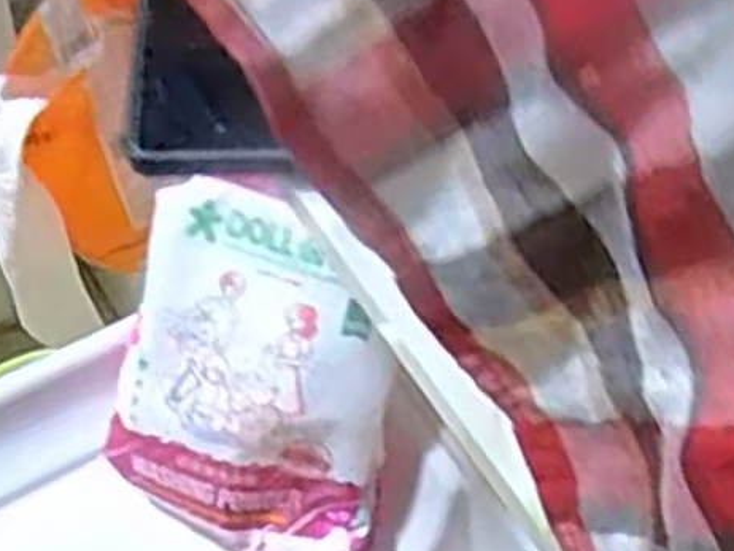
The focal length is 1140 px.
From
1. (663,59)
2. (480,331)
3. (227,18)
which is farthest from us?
(480,331)

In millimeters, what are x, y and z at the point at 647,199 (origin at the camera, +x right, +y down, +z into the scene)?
(48, -13, 199)

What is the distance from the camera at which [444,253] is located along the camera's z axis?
9.29 inches

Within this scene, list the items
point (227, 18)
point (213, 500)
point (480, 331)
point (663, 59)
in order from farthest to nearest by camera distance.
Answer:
point (213, 500) → point (480, 331) → point (227, 18) → point (663, 59)

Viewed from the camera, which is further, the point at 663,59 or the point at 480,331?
the point at 480,331

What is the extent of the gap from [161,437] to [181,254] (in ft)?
0.331

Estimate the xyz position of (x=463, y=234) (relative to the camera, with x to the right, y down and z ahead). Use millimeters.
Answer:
(19, -8, 232)

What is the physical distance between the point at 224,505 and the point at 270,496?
2.7 centimetres

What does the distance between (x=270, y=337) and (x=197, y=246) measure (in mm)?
64

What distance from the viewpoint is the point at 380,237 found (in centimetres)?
24.1

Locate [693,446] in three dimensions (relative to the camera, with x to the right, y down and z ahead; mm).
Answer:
(57, 30, 201)

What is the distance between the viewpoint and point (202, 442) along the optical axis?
0.612m

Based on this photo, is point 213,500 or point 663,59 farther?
point 213,500

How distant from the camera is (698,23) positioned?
0.180 m

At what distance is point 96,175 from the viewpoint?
2.769 feet

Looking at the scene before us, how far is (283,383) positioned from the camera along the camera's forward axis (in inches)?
23.38

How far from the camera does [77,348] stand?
67.5 cm

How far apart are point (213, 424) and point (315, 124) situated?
40.7 cm

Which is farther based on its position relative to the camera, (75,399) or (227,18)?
(75,399)

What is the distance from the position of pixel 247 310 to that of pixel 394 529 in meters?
0.156

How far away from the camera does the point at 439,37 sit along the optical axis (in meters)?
0.219

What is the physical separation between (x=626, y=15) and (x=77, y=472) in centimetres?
55.6

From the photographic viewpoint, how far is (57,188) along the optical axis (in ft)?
2.722
